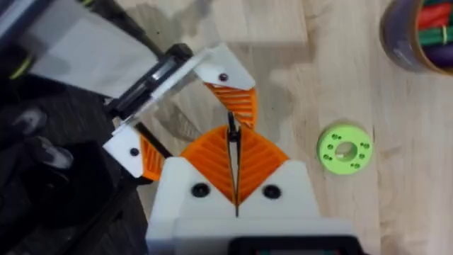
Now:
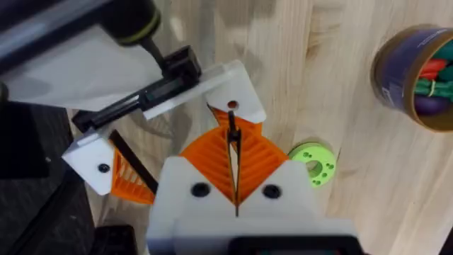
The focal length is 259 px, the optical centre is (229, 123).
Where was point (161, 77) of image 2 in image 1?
[157, 62]
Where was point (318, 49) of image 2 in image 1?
[319, 32]
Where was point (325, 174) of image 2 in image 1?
[362, 155]
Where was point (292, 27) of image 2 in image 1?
[288, 18]
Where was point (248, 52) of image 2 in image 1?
[253, 48]
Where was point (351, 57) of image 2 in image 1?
[354, 30]
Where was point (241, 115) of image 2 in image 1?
[231, 85]
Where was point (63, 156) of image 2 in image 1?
[103, 146]
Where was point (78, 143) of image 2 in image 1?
[113, 133]
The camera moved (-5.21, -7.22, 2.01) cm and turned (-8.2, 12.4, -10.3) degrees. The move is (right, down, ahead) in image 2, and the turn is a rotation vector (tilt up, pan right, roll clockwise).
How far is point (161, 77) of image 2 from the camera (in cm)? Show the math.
Match in image 1: (157, 62)
Lens distortion: small
With the camera's turn undone = (157, 62) rotated by (8.2, -12.4, 10.3) degrees = (104, -6)
Parallax in y = -6 − 77 = -83 px
Pixels from centre = -6 − 123 = -129 px
Depth = (focal length × move down − pixels from centre × move ahead) / parallax = (259 × (-7.22) − (-129) × 2.01) / (-83) = (-1869.98 − (-259.29)) / (-83) = -1610.69 / (-83) = 19.4 cm
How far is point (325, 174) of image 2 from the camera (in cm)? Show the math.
Match in image 1: (362, 155)
Lens distortion: small
With the camera's turn undone = (362, 155) rotated by (8.2, -12.4, 10.3) degrees = (293, 133)
Parallax in y = 133 − 174 = -41 px
Pixels from centre = 133 − 123 = 10 px
Depth = (focal length × move down − pixels from centre × move ahead) / parallax = (259 × (-7.22) − 10 × 2.01) / (-41) = (-1869.98 − 20.1) / (-41) = -1890.08 / (-41) = 46.1 cm
